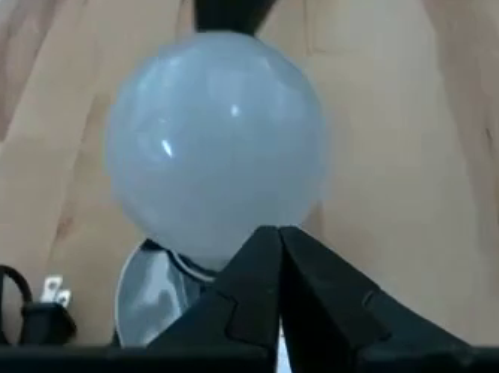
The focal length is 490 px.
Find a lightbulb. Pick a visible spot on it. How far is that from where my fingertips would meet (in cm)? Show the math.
Where the fingertips would meet: at (279, 247), depth ≈ 11.0 cm
Lightbulb: at (215, 138), depth ≈ 11.4 cm
Forward = object depth - fingertip depth = 11.4 - 11.0 = 0.4 cm
Right of the fingertips ≈ -1.4 cm
Down from the fingertips ≈ -2.5 cm
Distance = sqrt(forward^2 + right^2 + down^2) = sqrt(0.4^2 + (-1.4)^2 + (-2.5)^2) = 2.9 cm
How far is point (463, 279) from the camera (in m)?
0.23
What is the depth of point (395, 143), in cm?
28.1
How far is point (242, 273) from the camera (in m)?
0.08
